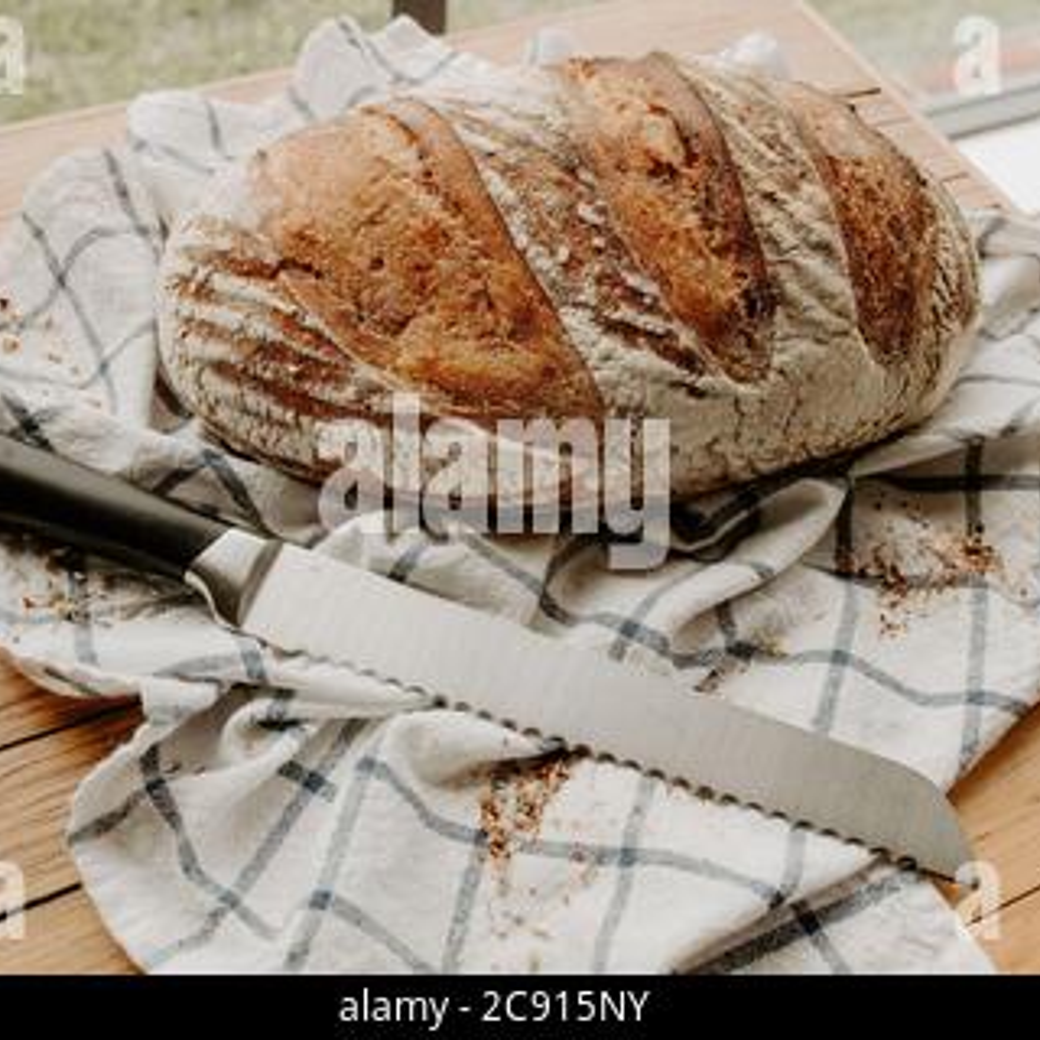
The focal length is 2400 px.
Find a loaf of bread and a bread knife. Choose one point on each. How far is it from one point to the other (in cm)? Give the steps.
Loaf of bread: at (576, 271), depth ~ 70.2 cm
Bread knife: at (417, 641), depth ~ 67.5 cm
Difference across the image ~ 11.6 cm
Depth difference = 70.2 - 67.5 = 2.7 cm
Distance = sqrt(difference across the image**2 + depth difference**2) = sqrt(11.6**2 + 2.7**2) = 11.9 cm
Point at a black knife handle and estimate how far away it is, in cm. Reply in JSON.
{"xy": [24, 485], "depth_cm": 69.9}
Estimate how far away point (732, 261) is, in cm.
70.9
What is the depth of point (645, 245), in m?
0.708
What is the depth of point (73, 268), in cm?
78.7
